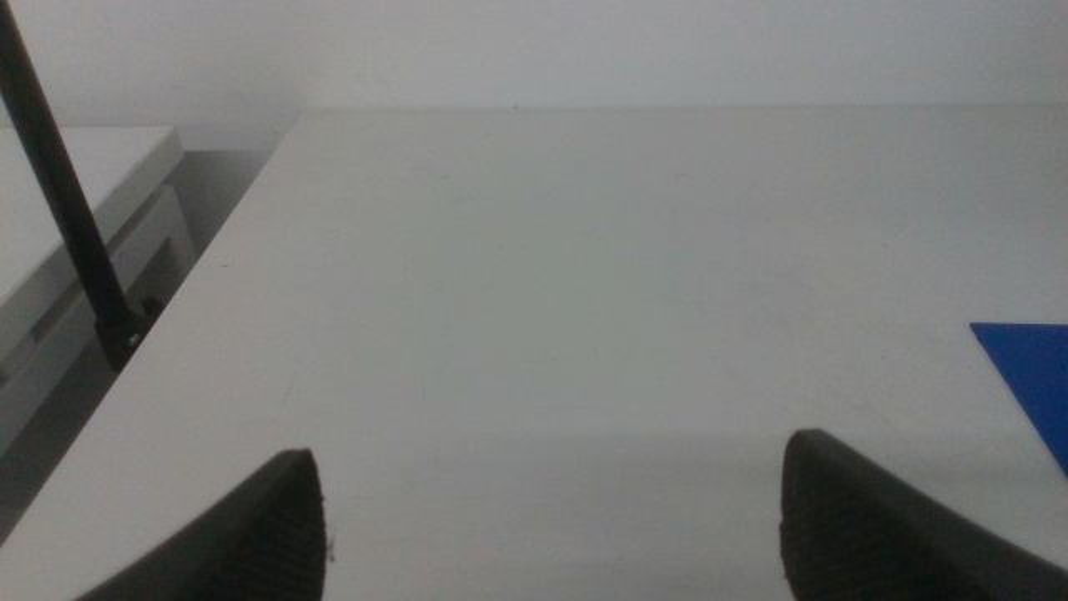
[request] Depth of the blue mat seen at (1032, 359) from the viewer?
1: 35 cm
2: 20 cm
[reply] 1
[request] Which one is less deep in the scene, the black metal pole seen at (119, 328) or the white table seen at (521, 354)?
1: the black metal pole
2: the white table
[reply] 2
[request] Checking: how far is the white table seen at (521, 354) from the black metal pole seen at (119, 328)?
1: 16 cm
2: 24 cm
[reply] 2
